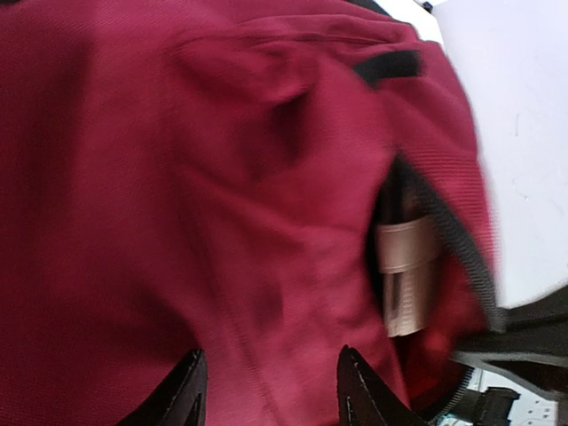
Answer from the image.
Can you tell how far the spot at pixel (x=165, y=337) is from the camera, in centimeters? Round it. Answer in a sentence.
Seen from the camera, the spot at pixel (x=165, y=337) lies at a depth of 9 cm.
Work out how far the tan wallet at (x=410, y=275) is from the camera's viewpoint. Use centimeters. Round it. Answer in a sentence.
Relative to the camera, the tan wallet at (x=410, y=275) sits at a depth of 11 cm.
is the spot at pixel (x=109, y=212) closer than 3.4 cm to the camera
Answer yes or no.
no
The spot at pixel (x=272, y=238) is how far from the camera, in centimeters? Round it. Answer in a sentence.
Relative to the camera, the spot at pixel (x=272, y=238) sits at a depth of 11 cm.
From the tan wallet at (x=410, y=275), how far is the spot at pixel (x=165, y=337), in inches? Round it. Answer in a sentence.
The vector from the tan wallet at (x=410, y=275) to the spot at pixel (x=165, y=337) has a length of 4 in.
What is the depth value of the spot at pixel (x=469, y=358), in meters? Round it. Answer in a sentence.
Seen from the camera, the spot at pixel (x=469, y=358) lies at a depth of 0.10 m.
